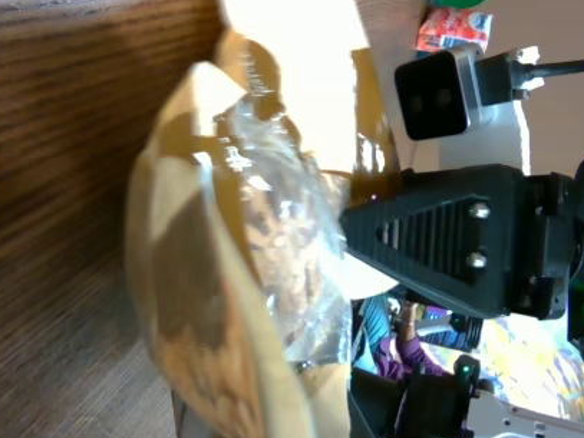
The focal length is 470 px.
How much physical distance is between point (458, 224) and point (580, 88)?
0.723 metres

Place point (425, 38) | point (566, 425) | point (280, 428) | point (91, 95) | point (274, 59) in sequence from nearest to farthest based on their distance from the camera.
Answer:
point (280, 428) < point (91, 95) < point (274, 59) < point (566, 425) < point (425, 38)

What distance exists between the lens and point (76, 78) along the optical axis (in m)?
0.094

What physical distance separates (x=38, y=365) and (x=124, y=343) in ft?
0.105

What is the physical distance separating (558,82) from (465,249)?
0.716 meters

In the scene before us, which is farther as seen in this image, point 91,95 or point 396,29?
point 396,29

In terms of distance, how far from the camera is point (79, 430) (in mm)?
127

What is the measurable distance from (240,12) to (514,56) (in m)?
0.139

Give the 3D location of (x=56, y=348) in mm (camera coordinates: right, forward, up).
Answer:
(-55, 110, -30)

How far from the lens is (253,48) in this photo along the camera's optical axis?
0.143 metres

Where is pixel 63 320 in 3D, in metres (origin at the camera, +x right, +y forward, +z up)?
(-0.053, 0.109, -0.024)

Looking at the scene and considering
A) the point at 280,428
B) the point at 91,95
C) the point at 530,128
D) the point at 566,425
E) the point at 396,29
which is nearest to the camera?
the point at 280,428

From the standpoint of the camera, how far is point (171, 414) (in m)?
0.180

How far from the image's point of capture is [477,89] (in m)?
0.214

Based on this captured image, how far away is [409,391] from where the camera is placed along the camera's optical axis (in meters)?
0.480

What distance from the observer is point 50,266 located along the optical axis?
3.99 inches

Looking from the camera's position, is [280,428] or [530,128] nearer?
[280,428]

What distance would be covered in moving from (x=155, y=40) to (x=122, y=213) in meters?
0.043

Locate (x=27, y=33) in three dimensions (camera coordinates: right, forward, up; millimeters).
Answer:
(-46, 82, 32)

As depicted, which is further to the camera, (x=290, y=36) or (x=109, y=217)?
(x=290, y=36)

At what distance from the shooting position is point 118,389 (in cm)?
14.0

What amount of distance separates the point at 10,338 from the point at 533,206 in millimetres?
183

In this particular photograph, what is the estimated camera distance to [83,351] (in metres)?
0.119
